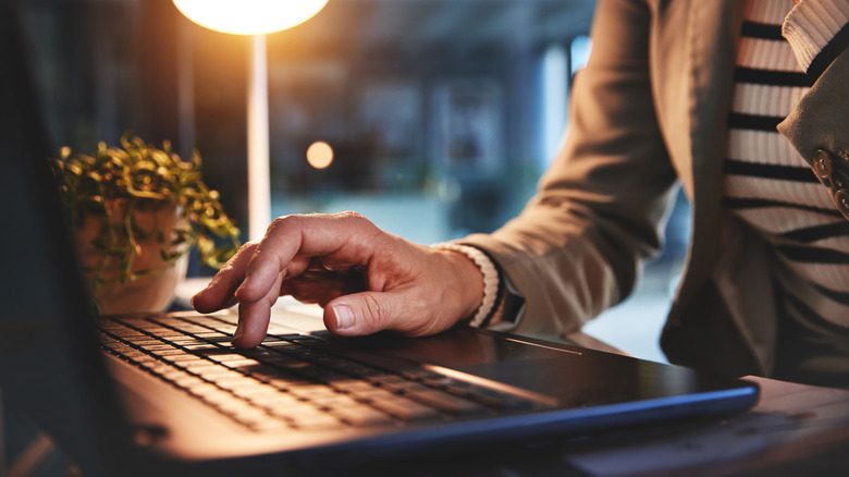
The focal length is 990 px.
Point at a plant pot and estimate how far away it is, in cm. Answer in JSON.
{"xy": [145, 263], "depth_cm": 72.5}
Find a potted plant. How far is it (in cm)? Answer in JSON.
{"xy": [140, 221], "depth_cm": 72.2}
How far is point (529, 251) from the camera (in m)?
0.683
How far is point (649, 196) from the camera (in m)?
0.763
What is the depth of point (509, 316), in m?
0.659
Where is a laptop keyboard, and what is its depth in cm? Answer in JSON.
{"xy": [292, 377], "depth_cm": 45.2}
